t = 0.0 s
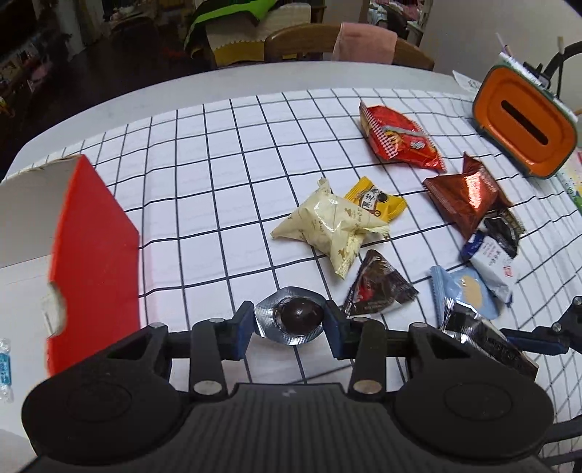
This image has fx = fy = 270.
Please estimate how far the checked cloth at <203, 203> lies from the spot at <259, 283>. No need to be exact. about 98 mm
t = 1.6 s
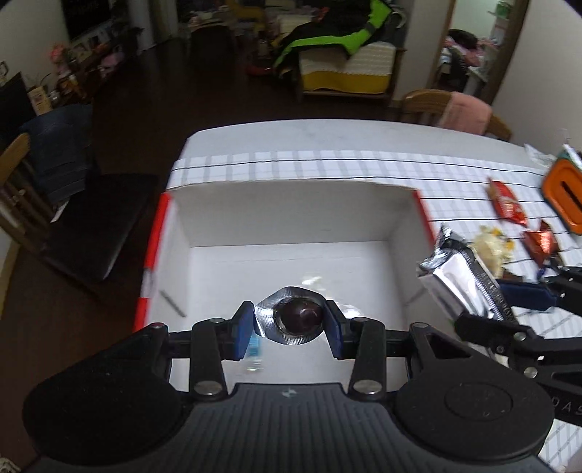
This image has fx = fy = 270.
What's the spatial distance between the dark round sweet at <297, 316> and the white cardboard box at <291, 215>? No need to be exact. about 182 mm
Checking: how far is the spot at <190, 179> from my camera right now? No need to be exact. about 418 mm
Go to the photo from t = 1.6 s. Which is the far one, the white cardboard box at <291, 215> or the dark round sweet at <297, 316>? the white cardboard box
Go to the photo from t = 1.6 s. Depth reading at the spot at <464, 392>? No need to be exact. about 50 mm
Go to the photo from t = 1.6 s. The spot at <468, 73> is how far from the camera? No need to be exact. about 2198 mm
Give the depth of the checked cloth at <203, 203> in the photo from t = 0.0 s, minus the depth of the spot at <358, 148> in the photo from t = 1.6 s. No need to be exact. -226 mm
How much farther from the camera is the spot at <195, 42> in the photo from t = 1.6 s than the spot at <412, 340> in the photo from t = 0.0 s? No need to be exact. 2462 mm
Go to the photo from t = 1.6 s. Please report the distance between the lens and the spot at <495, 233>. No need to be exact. about 371 mm
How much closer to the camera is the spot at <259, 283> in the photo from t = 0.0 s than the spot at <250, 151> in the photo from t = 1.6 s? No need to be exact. 242 mm
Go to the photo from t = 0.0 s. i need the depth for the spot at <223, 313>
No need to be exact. about 203 mm
